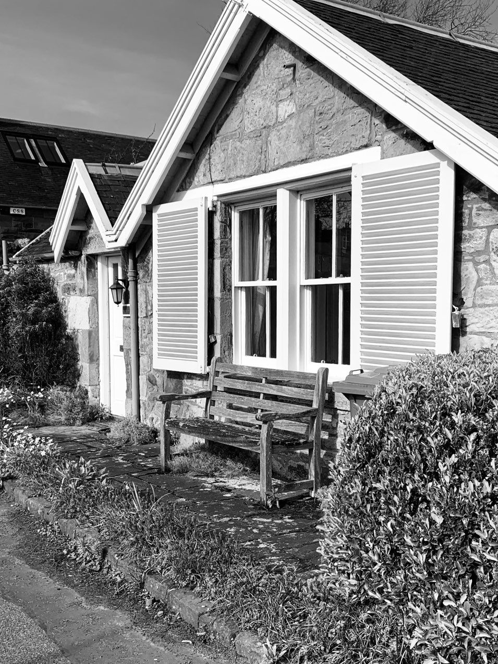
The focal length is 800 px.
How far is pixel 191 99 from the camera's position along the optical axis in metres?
8.48

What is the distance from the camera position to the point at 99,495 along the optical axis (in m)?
6.35

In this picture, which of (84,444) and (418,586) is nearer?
(418,586)

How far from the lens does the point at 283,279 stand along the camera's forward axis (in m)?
7.69

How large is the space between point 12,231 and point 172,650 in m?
23.9

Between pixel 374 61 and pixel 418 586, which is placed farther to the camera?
pixel 374 61

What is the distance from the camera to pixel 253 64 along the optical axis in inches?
320

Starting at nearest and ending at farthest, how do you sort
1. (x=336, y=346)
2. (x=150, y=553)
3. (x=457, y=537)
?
(x=457, y=537) < (x=150, y=553) < (x=336, y=346)

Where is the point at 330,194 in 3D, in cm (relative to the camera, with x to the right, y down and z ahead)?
(76, -129, 751)

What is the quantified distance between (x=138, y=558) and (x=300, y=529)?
49.2 inches

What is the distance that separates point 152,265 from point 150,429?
2036 millimetres

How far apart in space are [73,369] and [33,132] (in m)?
20.9

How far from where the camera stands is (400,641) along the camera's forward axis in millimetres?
3572

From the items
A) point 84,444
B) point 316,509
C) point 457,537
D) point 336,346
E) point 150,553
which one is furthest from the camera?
point 84,444

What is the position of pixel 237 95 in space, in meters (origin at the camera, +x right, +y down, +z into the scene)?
(-0.12, -2.44, 8.33)

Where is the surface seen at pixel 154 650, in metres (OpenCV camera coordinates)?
(-0.51, 1.69, 4.17)

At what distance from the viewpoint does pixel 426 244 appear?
20.0ft

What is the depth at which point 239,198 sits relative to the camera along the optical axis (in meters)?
8.38

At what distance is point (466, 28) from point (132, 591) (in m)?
23.1

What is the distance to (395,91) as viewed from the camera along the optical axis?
614cm

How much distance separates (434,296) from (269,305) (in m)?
2.47

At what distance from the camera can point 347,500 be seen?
3890mm
